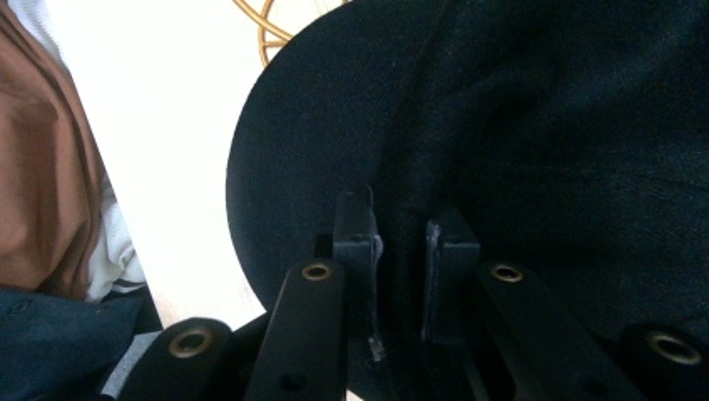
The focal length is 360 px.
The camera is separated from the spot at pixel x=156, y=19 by 358 mm.
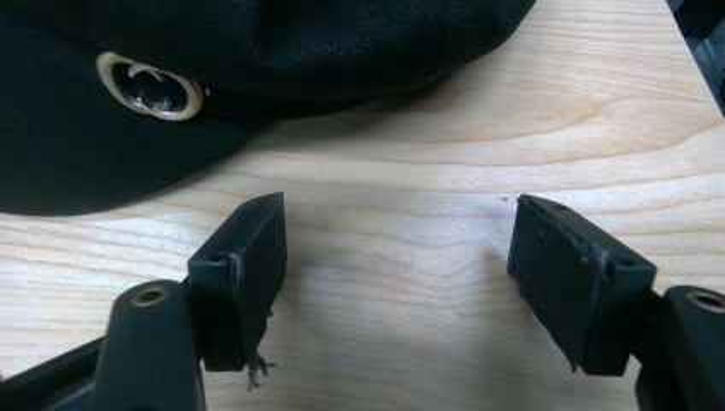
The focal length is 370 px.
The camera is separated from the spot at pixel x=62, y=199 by 117 mm.
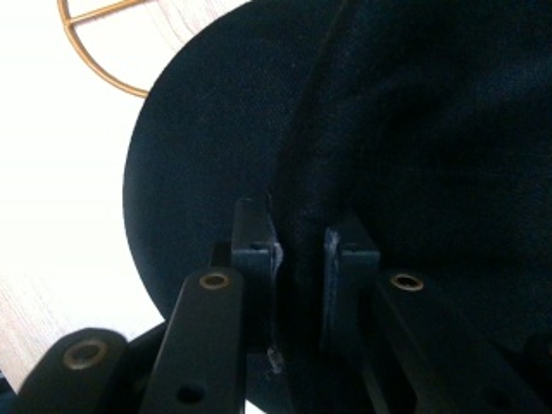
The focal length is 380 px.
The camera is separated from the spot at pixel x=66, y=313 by 281 mm.
